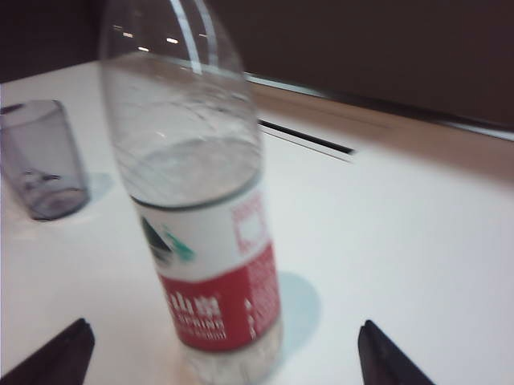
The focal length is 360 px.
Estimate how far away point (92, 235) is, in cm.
35.1
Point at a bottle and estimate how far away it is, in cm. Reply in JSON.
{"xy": [201, 217], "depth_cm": 14.7}
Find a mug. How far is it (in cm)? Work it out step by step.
Location: (45, 160)
Edges: (21, 103), (58, 218)
Span in the image = sqrt((58 - 21)^2 + (218 - 103)^2) = 121 px
Actual span: about 12.6 cm
Depth = focal length * actual span / span in the image = 360 * 12.6 / 121 = 37.5 cm
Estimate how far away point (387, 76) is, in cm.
49.6
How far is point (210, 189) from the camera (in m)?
0.145
